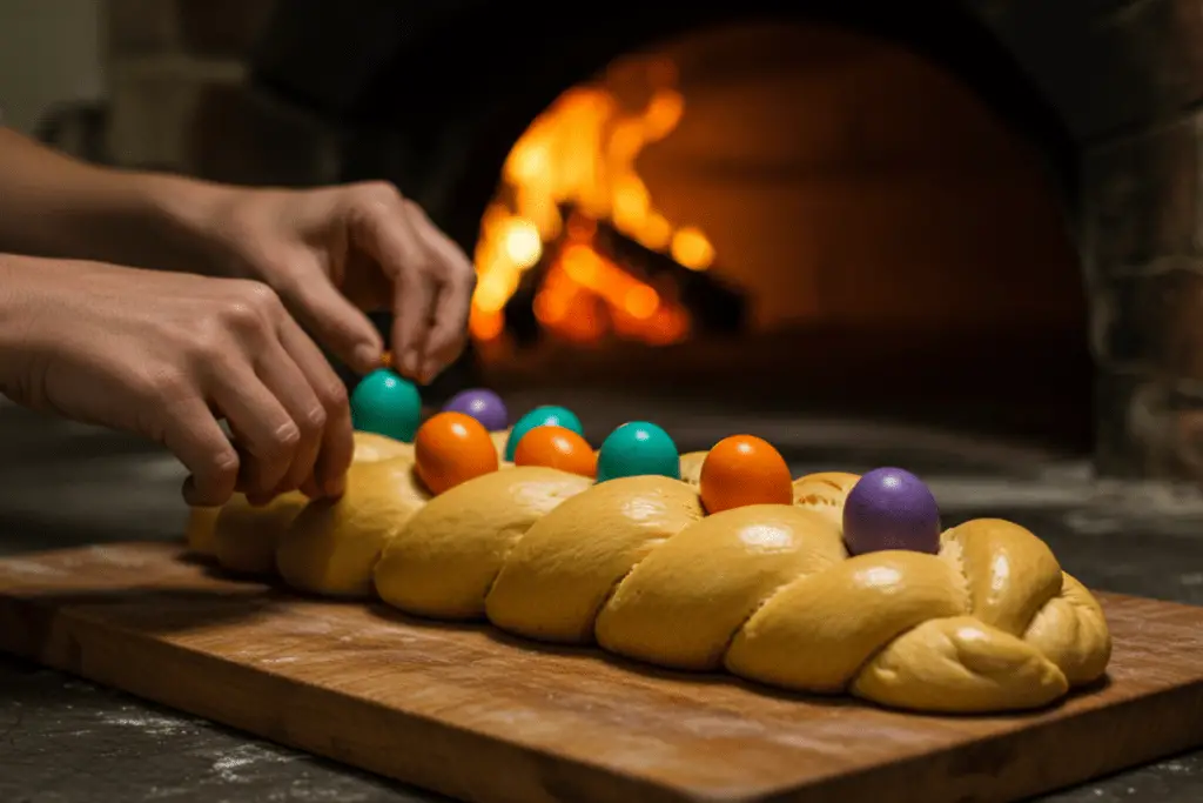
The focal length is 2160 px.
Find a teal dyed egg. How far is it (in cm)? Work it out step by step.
Position in the image: (638, 453)
Edge pixels: (598, 455), (679, 453)
Span in pixels = sqrt((679 - 598)^2 + (455 - 453)^2) = 81 px
True span ≈ 4.1 cm
Distance from the camera = focal length * true span / span in pixels = 2160 * 4.1 / 81 = 109.3 cm
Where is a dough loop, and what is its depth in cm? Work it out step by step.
Position in the image: (694, 581)
Edge pixels: (196, 515), (1106, 638)
Span in pixels = sqrt((1106 - 196)^2 + (638 - 515)^2) = 918 px
True span ≈ 41.2 cm
Distance from the camera = focal length * true span / span in pixels = 2160 * 41.2 / 918 = 96.9 cm
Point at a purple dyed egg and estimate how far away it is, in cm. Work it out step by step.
Position in the image: (891, 514)
Edge pixels: (844, 509), (939, 517)
Span in pixels = sqrt((939 - 844)^2 + (517 - 509)^2) = 95 px
True span ≈ 4.3 cm
Distance from the camera = focal length * true span / span in pixels = 2160 * 4.3 / 95 = 97.8 cm
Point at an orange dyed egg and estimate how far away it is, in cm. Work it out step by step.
Position in the image: (745, 474)
Edge pixels: (700, 477), (790, 474)
Span in pixels = sqrt((790 - 700)^2 + (477 - 474)^2) = 90 px
True span ≈ 4.2 cm
Distance from the camera = focal length * true span / span in pixels = 2160 * 4.2 / 90 = 100.8 cm
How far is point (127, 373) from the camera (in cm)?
98.2
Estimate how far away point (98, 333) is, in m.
0.993
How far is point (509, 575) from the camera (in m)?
1.031
